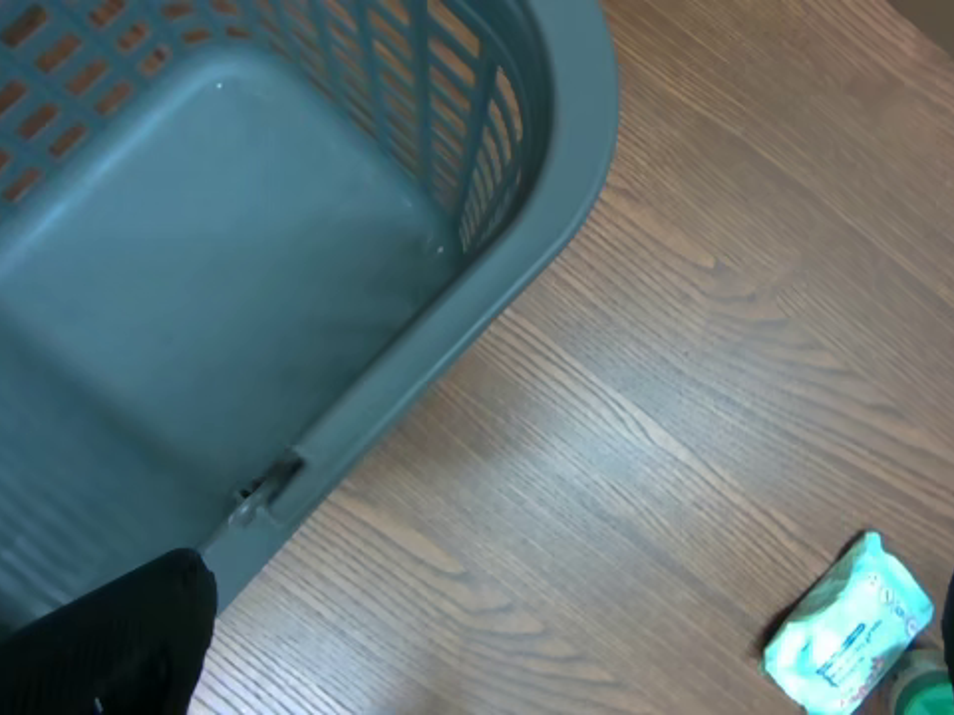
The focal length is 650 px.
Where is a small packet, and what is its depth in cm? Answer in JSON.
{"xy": [853, 626], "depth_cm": 44.8}
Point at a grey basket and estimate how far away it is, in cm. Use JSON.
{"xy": [257, 187], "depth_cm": 43.6}
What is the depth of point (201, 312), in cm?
42.7
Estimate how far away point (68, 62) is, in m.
0.354
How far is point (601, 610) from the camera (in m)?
0.455
